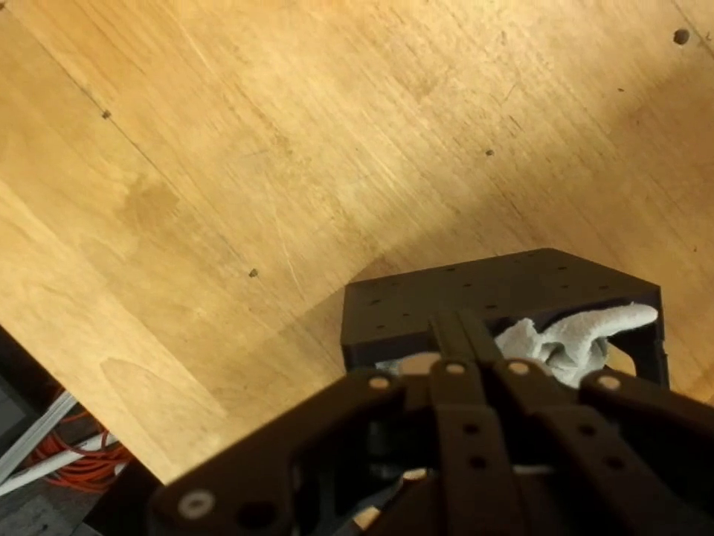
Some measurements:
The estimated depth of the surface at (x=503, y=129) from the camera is 34.2 cm.
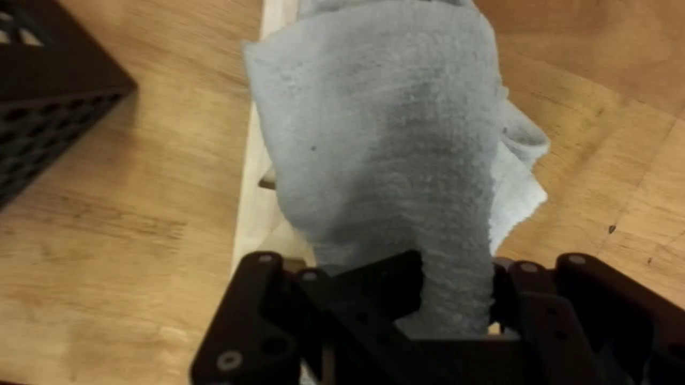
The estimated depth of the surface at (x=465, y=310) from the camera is 13.2 cm.
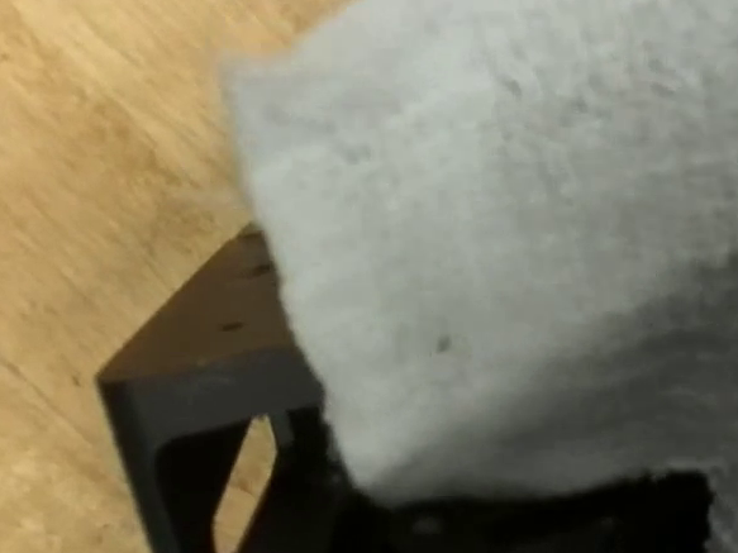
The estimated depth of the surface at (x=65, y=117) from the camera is 26.1 cm.
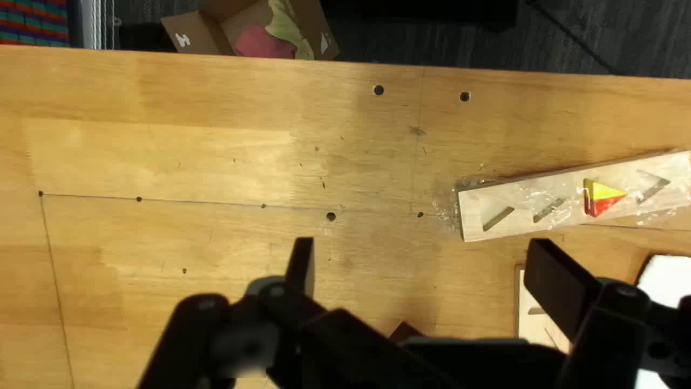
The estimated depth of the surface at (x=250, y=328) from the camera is 11.1 cm.
